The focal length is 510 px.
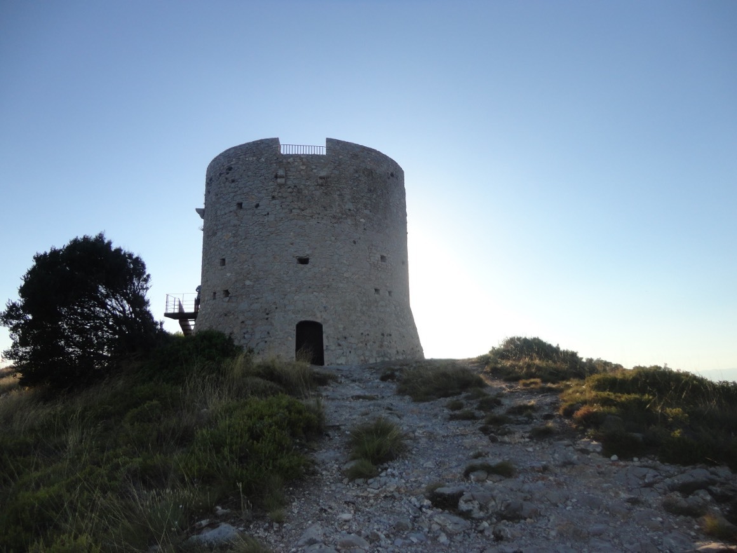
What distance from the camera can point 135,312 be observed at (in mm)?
11938

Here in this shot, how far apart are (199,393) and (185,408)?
0.72 m

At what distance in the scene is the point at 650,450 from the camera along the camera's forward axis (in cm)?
559

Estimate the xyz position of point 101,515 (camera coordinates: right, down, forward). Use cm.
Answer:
(-247, 221, 469)

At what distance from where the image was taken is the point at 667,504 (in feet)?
14.9

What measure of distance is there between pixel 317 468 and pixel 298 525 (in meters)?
1.22

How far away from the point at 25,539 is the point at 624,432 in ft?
20.3

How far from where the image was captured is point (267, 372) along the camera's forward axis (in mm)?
9977

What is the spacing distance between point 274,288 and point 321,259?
5.04 feet

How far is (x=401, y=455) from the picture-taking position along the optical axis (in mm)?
6047

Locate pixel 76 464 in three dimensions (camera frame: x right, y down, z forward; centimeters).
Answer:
(-349, 224, 605)

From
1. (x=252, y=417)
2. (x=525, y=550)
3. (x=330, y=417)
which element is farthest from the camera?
(x=330, y=417)

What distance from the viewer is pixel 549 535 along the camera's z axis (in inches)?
167

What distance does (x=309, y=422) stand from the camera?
681 centimetres

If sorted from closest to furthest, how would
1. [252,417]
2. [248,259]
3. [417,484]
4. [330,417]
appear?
[417,484] < [252,417] < [330,417] < [248,259]

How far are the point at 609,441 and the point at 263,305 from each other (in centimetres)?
995

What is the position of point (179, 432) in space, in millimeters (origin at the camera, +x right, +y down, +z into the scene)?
(-2504, 2066, 6711)

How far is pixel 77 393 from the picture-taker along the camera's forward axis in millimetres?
10469

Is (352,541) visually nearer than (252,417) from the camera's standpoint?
Yes

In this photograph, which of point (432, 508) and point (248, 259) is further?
point (248, 259)

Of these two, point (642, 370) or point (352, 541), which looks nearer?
point (352, 541)

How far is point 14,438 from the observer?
7230 mm

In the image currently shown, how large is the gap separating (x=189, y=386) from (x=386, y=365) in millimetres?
4897
